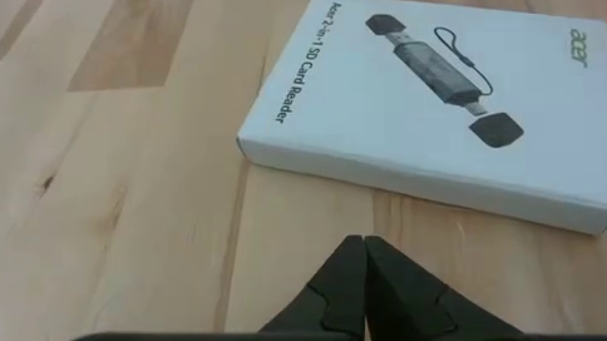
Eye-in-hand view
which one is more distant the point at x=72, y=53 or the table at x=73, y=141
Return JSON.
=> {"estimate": "point at x=72, y=53"}
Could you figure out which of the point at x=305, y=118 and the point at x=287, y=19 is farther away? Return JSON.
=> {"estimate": "point at x=287, y=19"}
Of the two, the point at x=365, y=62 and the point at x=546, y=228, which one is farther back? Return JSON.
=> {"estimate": "point at x=365, y=62"}
